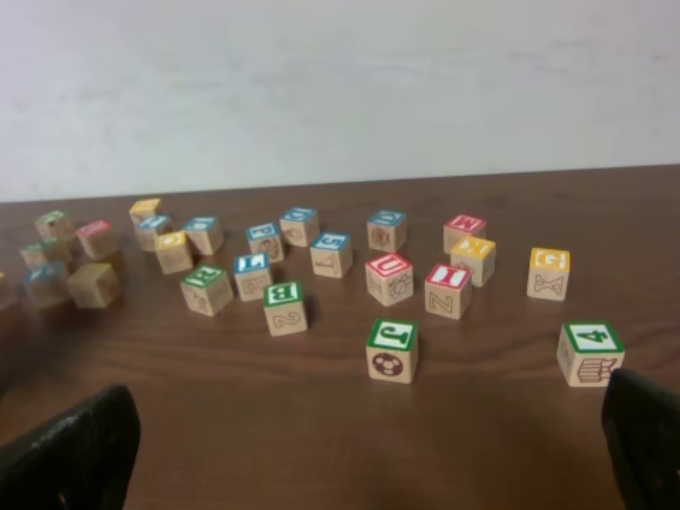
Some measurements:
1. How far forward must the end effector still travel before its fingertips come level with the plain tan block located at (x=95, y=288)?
29.0 centimeters
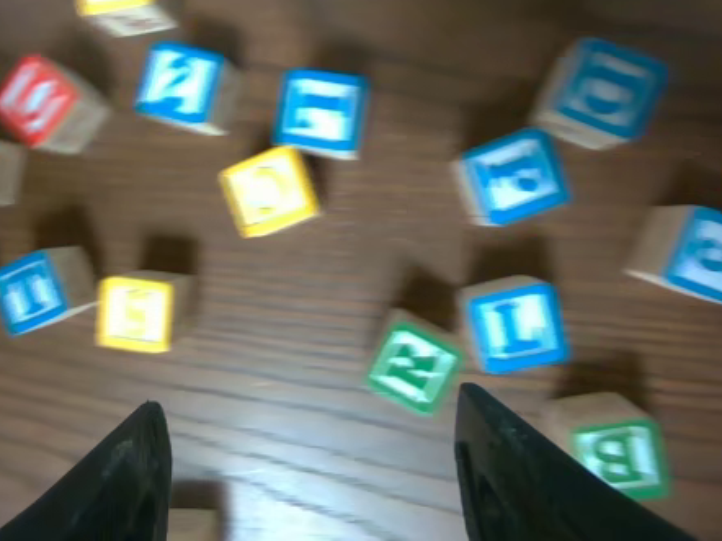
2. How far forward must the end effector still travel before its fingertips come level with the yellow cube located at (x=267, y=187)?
13.2 centimeters
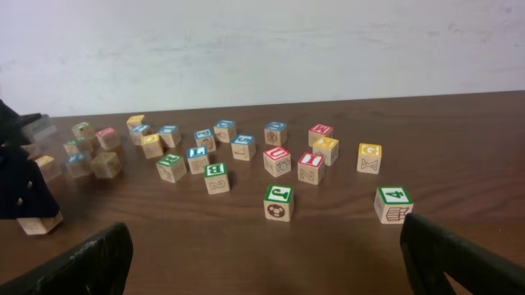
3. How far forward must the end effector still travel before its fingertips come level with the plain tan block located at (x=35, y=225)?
18.0 centimeters
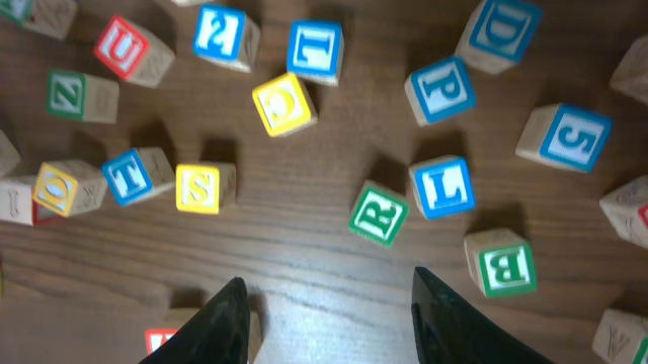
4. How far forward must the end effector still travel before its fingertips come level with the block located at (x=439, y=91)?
12.0 centimeters
